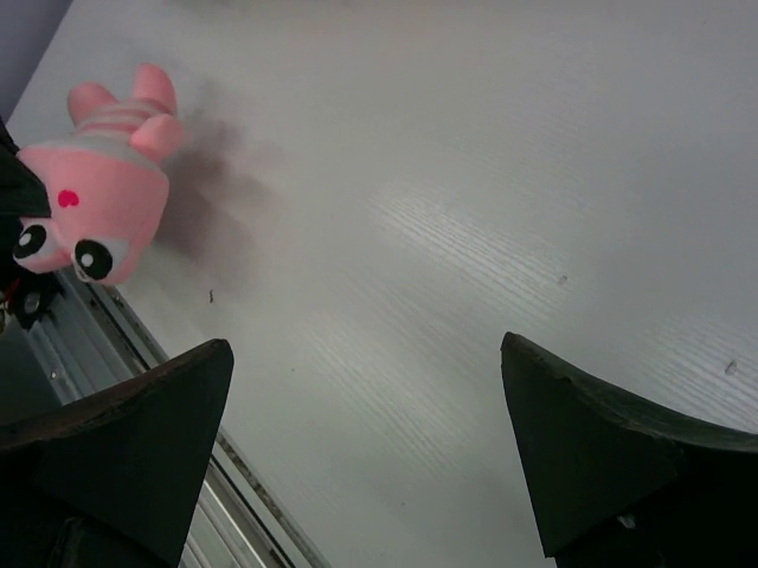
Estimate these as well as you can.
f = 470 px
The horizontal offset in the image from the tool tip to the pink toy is 7 inches to the left.
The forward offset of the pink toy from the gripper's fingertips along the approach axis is 7 inches.
